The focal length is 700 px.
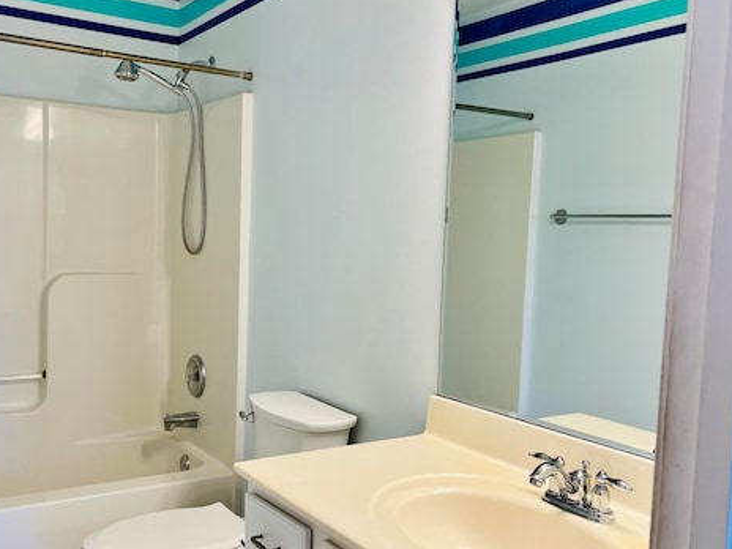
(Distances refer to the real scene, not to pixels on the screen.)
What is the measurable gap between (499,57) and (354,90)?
20.1 inches

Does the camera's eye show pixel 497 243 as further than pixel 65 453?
No

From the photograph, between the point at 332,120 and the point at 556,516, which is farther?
the point at 332,120

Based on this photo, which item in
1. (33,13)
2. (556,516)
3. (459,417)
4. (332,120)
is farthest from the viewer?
(33,13)

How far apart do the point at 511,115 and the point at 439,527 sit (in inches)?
36.6

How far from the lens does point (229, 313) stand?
2.67 meters

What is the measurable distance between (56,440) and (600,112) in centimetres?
255

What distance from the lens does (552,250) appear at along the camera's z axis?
1576mm

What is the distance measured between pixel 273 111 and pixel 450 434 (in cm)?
132

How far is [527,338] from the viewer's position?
162 cm

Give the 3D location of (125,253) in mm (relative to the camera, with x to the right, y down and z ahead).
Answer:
(-1073, -95, 3094)

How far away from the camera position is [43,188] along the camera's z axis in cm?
290

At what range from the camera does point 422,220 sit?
182cm

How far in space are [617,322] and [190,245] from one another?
2.01m

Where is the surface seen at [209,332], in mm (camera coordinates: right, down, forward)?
(-640, 235, 2832)

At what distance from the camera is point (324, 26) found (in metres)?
2.18

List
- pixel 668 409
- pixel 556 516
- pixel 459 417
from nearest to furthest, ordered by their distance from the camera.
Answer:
1. pixel 668 409
2. pixel 556 516
3. pixel 459 417

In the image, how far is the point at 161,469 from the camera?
119 inches

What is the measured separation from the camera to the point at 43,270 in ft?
9.58

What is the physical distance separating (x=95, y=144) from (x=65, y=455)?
1343mm

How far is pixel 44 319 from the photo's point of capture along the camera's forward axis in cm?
293

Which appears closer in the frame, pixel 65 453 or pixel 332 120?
pixel 332 120

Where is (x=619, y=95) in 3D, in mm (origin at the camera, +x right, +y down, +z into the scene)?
(499, -353, 1430)
